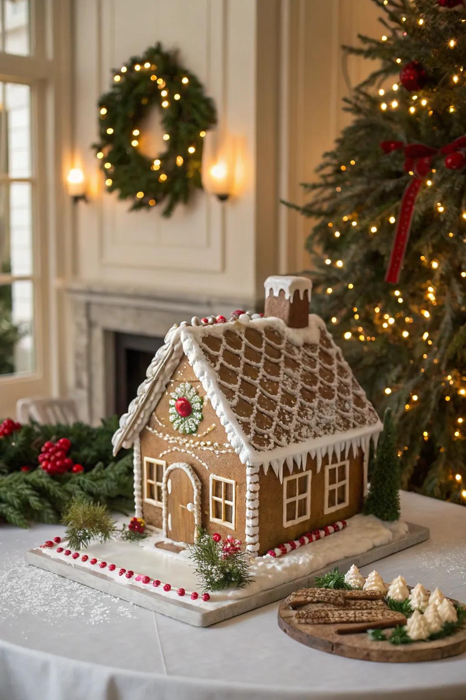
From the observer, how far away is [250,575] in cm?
198

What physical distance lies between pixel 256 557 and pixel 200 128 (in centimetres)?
304

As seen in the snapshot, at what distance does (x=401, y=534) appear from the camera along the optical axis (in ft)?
7.72

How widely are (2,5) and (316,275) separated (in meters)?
3.11

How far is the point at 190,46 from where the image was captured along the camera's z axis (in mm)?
4621

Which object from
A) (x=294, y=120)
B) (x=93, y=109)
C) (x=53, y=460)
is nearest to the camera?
(x=53, y=460)

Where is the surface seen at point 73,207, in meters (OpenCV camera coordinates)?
(-1.11, -0.99, 5.66)

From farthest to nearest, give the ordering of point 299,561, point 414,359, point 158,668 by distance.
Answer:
1. point 414,359
2. point 299,561
3. point 158,668

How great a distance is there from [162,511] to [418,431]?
1.33m

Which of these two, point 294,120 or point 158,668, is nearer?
point 158,668

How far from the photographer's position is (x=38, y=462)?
8.94 feet

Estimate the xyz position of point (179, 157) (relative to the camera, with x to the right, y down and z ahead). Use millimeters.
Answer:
(-310, -1105, 4680)

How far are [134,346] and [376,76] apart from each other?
258 cm

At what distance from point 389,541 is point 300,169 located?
2.63m

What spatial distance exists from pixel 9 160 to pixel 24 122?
0.28 m

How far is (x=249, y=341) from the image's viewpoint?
2.26 metres

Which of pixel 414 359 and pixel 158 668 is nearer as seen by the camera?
pixel 158 668

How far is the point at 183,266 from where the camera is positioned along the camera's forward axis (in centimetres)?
481

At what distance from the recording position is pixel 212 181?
441 centimetres

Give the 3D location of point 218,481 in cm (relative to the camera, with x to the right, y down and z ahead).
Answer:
(-4, 34, 213)

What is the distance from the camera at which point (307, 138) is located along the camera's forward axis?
4469 mm

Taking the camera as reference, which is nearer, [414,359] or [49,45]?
[414,359]

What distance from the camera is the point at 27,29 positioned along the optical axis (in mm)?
5461
